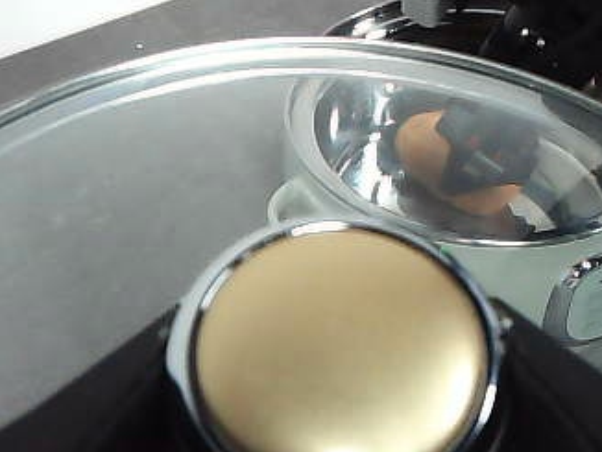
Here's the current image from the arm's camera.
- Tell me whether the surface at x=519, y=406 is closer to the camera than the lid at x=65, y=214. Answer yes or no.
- Yes
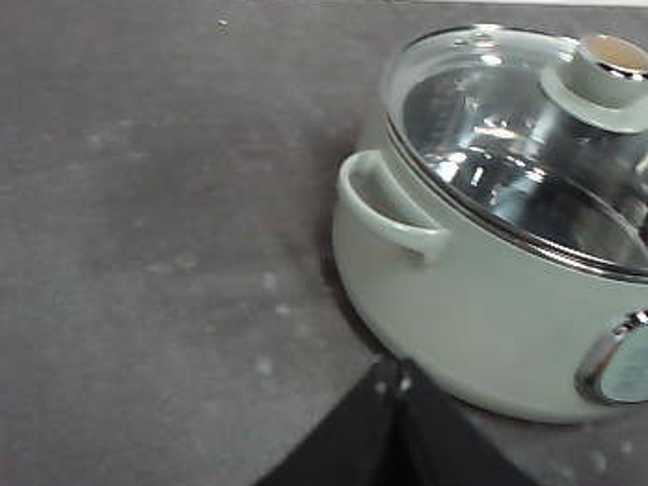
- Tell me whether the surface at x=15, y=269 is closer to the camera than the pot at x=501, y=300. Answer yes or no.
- No
